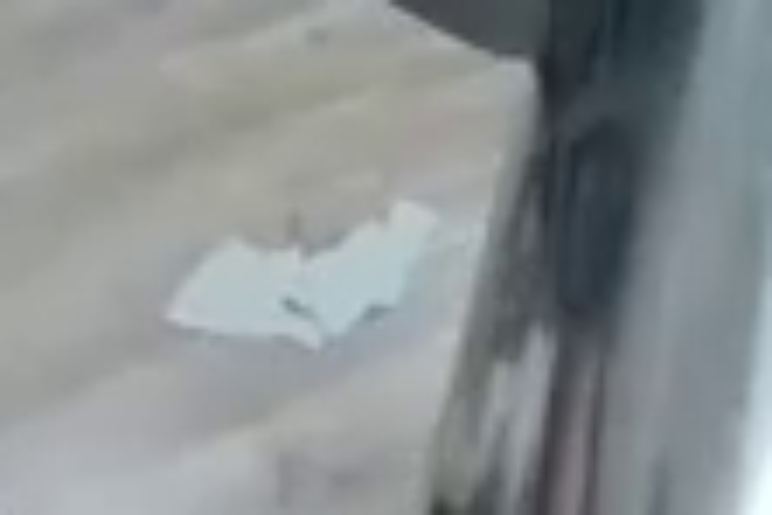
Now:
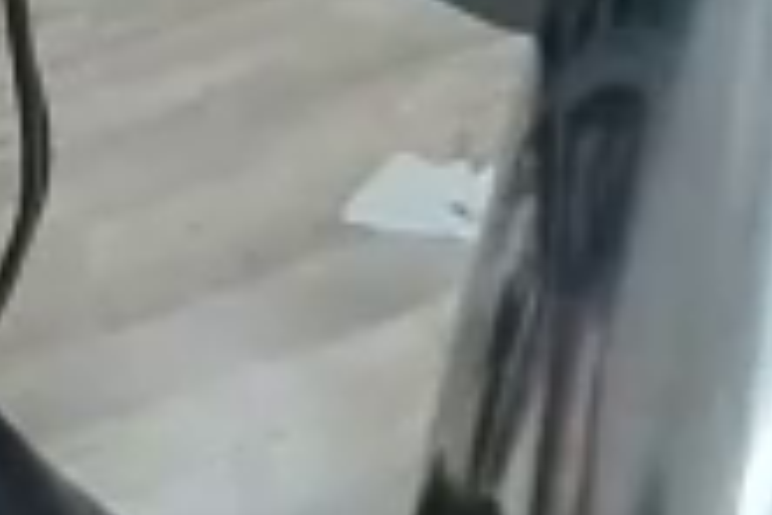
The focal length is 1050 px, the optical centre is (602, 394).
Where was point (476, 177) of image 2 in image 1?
[307, 263]
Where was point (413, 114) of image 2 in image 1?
[241, 195]
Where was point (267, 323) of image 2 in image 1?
[89, 445]
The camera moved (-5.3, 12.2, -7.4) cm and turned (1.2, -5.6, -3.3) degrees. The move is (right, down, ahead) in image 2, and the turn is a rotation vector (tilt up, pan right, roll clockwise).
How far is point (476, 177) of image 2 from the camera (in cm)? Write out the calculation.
Same point in image 1: (307, 263)
Lens distortion: small
Corrected for the turn = (307, 263) rotated by (-1.2, 5.6, 3.3) degrees = (423, 274)
Disparity in y = 274 - 177 = 97 px
Pixels from centre = 274 - 394 = -120 px
Depth = (focal length · move down - pixels from centre · move ahead) / disparity = (1050 · 12.2 - (-120) · (-7.4)) / 97 = (12810 - 888) / 97 = 11922 / 97 = 122.9 cm
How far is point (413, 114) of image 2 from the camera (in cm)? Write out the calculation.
Same point in image 1: (241, 195)
Lens distortion: too large to triangulate
Depth ≈ 128.4 cm
